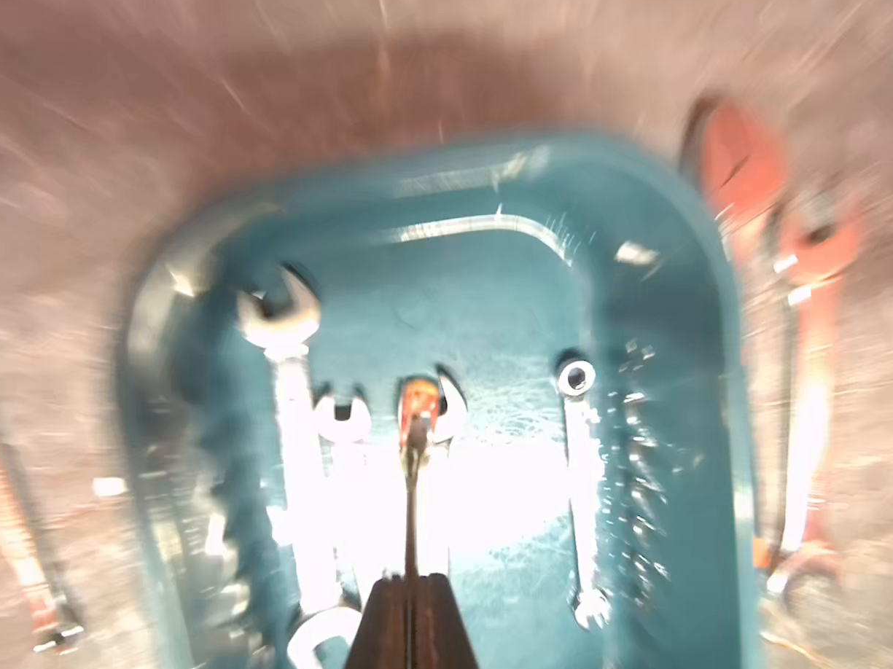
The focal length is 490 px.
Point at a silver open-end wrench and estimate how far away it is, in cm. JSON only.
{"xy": [577, 371], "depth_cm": 19.7}
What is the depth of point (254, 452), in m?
0.19
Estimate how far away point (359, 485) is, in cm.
19.5
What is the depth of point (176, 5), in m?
0.17
